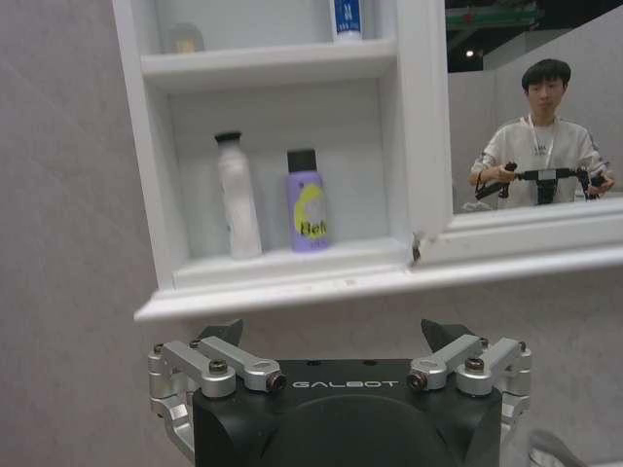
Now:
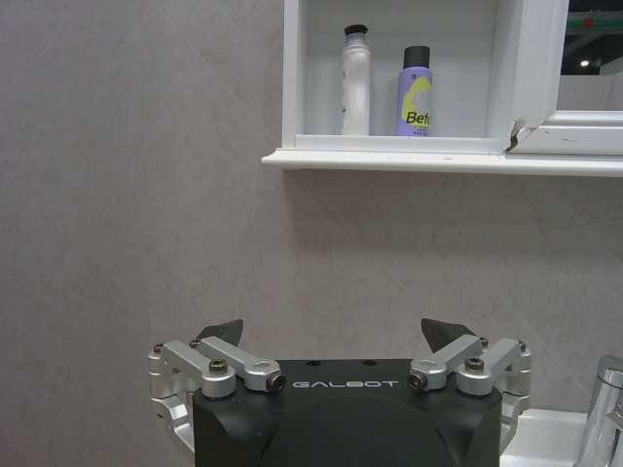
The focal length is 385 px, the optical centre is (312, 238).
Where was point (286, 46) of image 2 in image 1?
[145, 172]
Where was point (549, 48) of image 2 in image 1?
[436, 155]
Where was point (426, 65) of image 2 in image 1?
[314, 168]
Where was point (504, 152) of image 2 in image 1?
[409, 266]
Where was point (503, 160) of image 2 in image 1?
[409, 274]
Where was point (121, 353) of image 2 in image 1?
out of view
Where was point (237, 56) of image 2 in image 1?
[92, 167]
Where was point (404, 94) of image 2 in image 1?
[294, 203]
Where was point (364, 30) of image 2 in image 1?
[237, 136]
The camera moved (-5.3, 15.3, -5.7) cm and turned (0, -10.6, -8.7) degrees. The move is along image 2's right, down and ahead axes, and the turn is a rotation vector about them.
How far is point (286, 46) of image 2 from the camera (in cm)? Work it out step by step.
In image 1: (145, 172)
Lens distortion: small
Without the rotation = (145, 172) rotated by (0, 10.6, 8.7) degrees = (235, 158)
Shift in y = 158 - 46 = 112 px
Pixels from centre = 158 - 238 = -80 px
Depth = (focal length · move down - pixels from centre · move ahead) / shift = (385 · 15.3 - (-80) · (-5.7)) / 112 = (5890.5 - 456) / 112 = 5434.5 / 112 = 48.5 cm
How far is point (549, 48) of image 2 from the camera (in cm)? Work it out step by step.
In image 1: (436, 155)
Lens distortion: small
Without the rotation = (436, 155) rotated by (0, 10.6, 8.7) degrees = (533, 175)
Shift in y = 175 - 48 = 127 px
Pixels from centre = 175 - 238 = -63 px
Depth = (focal length · move down - pixels from centre · move ahead) / shift = (385 · 15.3 - (-63) · (-5.7)) / 127 = (5890.5 - 359.1) / 127 = 5531.4 / 127 = 43.6 cm
